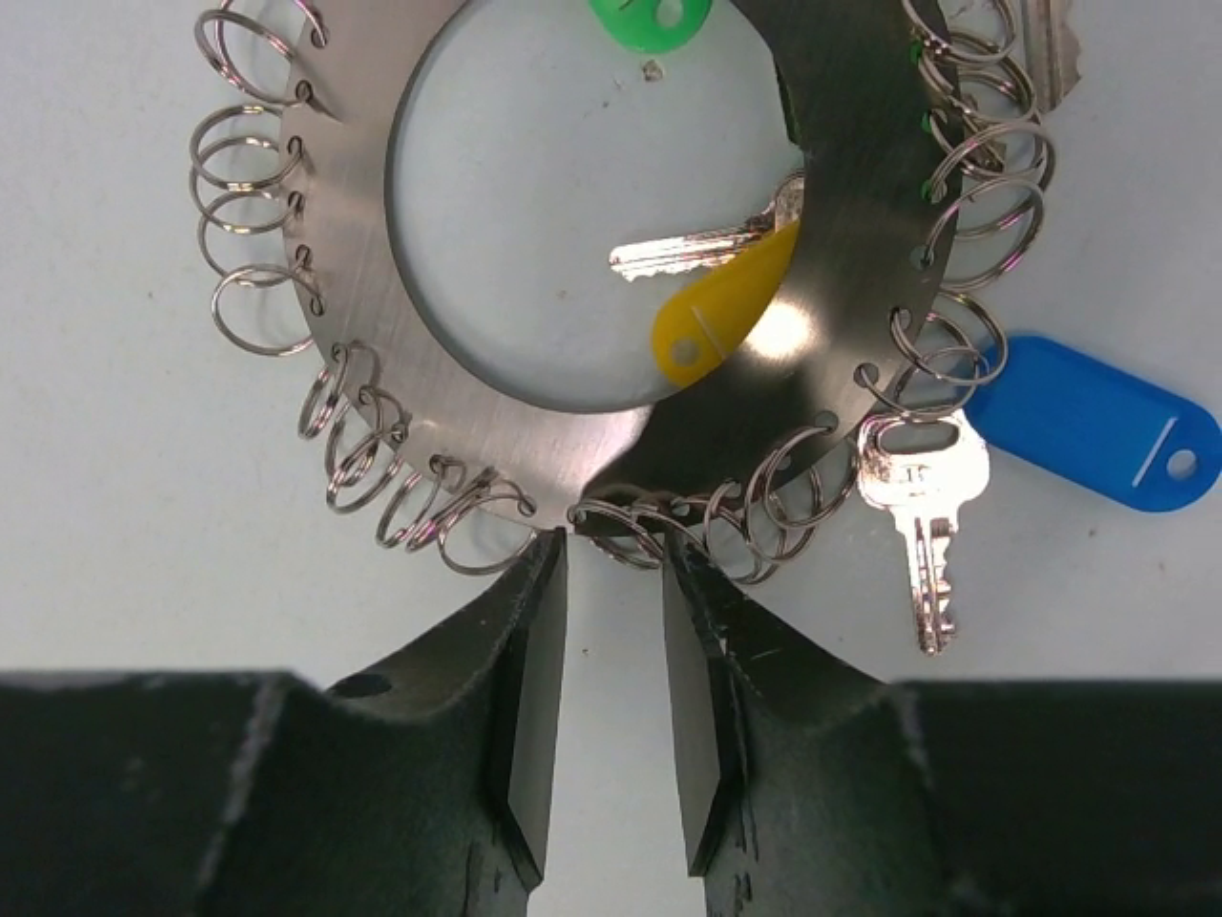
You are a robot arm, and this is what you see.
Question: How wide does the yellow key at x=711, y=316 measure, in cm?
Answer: 1.4 cm

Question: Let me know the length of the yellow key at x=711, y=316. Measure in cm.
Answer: 4.0 cm

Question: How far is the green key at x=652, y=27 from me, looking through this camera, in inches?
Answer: 6.0 in

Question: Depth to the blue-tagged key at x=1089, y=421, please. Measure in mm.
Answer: 144 mm

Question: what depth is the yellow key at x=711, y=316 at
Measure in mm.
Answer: 155 mm

